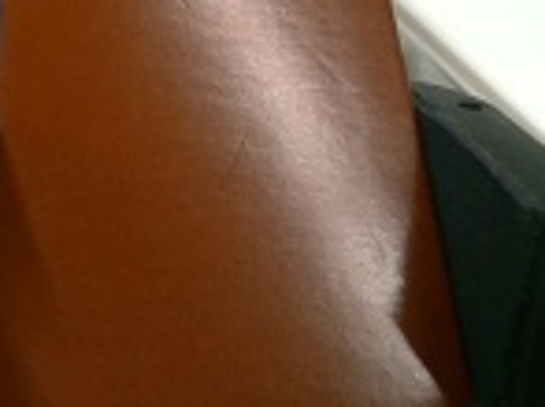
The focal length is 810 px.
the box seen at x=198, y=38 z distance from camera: 94 millimetres
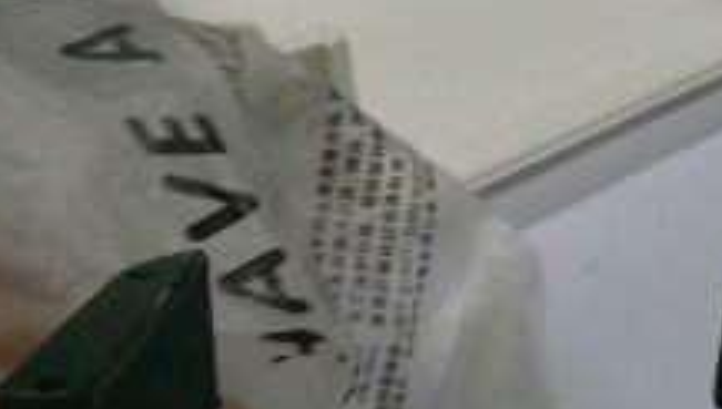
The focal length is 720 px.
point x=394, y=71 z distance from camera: 293 millimetres
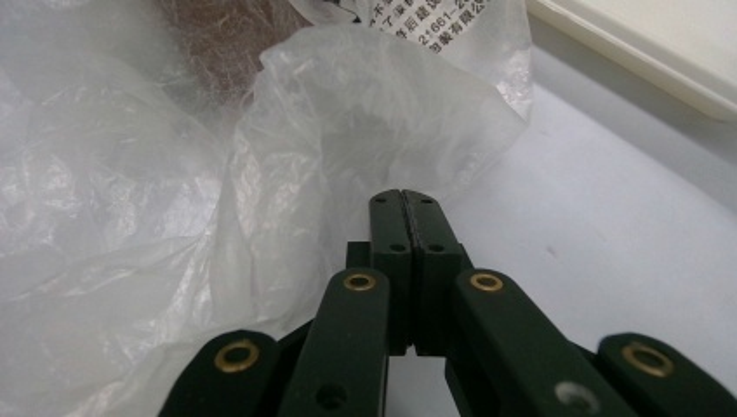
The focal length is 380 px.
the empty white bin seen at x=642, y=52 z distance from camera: 119 millimetres
